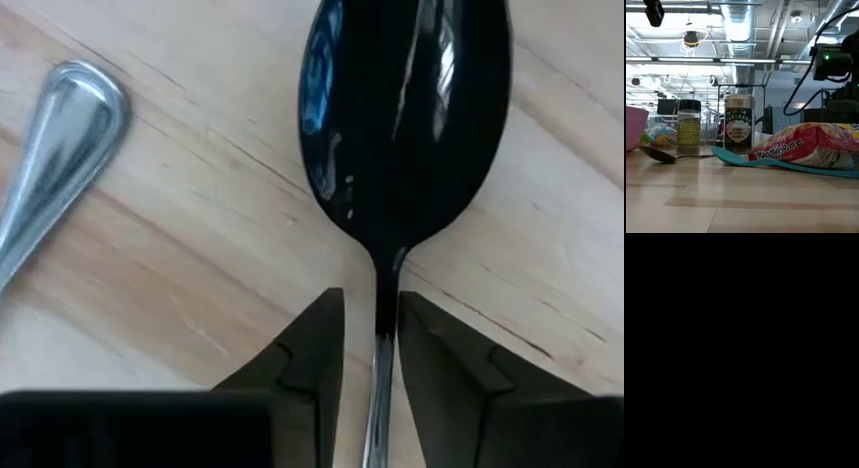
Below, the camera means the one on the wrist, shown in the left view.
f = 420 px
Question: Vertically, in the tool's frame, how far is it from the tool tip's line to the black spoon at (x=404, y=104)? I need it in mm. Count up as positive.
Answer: 51

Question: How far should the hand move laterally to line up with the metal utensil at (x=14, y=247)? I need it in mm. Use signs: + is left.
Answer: 95

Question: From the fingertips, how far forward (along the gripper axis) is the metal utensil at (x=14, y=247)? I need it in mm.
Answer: 7

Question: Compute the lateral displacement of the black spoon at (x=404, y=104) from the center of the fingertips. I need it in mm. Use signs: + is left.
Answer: -4

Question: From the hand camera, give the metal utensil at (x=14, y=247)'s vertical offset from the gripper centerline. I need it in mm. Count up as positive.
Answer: 14

